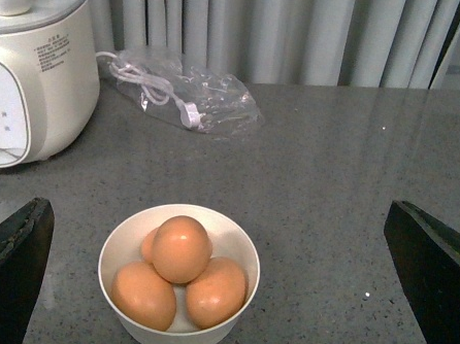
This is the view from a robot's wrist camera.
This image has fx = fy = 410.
the white bowl breadth = 11.5 cm
